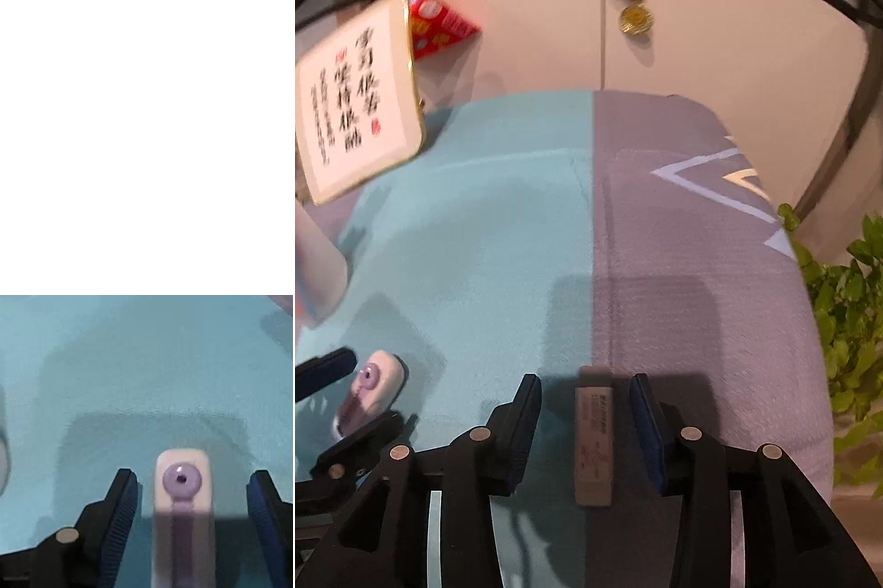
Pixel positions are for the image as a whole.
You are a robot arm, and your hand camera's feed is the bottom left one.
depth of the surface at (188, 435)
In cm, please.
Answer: ~14.7 cm.
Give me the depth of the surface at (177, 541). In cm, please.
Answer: ~11.3 cm.
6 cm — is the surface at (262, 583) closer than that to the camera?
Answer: No.
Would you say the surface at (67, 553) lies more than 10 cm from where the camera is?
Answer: No.
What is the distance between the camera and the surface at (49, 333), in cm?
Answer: ~19.8 cm.
